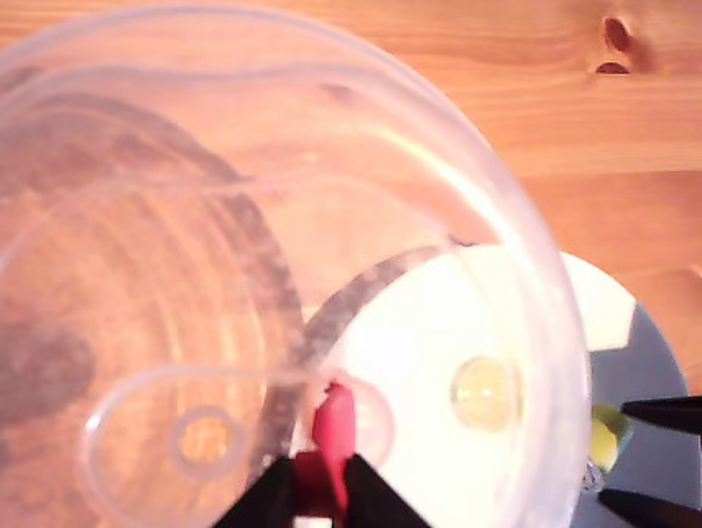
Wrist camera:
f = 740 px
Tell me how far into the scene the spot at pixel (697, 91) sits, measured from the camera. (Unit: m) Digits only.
0.392
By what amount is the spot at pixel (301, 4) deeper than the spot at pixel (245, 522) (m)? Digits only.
0.199
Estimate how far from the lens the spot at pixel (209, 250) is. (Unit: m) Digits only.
0.273
